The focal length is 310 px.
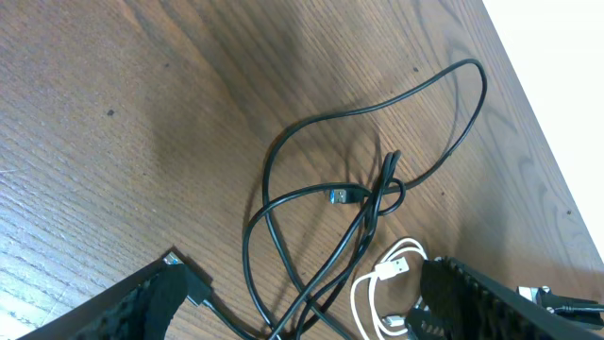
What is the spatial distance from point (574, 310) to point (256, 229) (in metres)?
0.270

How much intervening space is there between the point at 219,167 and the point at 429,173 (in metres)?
0.237

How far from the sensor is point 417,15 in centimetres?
32.9

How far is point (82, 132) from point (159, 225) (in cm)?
7.0

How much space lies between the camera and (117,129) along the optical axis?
0.181m

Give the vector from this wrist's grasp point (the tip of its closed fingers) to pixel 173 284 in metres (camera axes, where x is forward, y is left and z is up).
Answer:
(0.000, 0.040, -0.002)

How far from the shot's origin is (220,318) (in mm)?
215

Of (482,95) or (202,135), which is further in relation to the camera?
(482,95)

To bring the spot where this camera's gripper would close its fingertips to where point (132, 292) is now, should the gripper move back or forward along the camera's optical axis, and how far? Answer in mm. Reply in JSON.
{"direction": "back", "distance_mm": 23}

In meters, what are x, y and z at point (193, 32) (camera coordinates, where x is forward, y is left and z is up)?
(0.203, 0.074, 0.092)

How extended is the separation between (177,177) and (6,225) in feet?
0.284

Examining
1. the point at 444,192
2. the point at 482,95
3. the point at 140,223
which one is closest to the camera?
the point at 140,223

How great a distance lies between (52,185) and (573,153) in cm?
70.2

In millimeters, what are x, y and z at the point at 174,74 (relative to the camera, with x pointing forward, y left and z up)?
(197, 85, 62)

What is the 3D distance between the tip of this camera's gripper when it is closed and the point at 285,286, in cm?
16.5

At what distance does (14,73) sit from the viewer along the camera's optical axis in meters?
0.156

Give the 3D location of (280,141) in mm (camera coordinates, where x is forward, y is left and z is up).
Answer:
(237, 18, 23)

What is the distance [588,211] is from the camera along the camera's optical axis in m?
0.616

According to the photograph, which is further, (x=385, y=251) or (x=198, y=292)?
(x=385, y=251)

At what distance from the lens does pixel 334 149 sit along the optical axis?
0.271 m

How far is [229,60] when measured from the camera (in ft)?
0.712

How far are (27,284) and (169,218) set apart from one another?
0.076 m

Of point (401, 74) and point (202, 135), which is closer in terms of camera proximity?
point (202, 135)

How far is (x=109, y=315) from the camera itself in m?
0.064

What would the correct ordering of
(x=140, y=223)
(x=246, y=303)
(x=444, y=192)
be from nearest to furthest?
(x=140, y=223) < (x=246, y=303) < (x=444, y=192)

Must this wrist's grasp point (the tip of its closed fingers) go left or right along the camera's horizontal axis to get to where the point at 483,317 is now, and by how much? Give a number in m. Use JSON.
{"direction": "right", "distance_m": 0.041}

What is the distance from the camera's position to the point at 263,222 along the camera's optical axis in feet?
0.772
